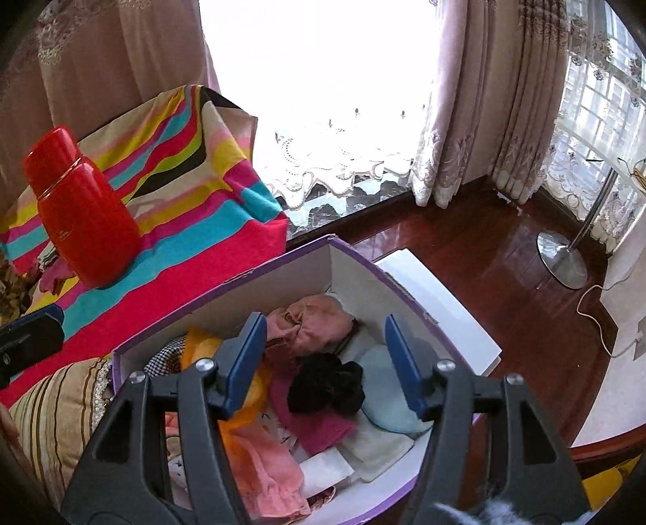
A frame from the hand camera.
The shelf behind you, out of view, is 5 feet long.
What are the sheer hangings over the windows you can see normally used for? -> Softening daylight and giving privacy
Between the purple-edged white box at (355, 259) and the black scrunchie at (327, 388), which is further from where the shot was taken? -> the purple-edged white box
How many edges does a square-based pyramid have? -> Eight edges
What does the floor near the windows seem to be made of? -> It seems to be made of dark, reddish-brown polished wood.
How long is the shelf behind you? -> 5 feet
Find the depth of the spot at pixel (218, 84). No need to be exact. Write numbers in words. -> fifty-two centimetres
Judging from the image, how far is the spot at pixel (218, 84) from the purple-edged white box at (355, 259)? No need to be exact. Write numbers in words. -> sixty-three centimetres
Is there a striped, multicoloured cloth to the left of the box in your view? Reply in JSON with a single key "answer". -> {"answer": "yes"}
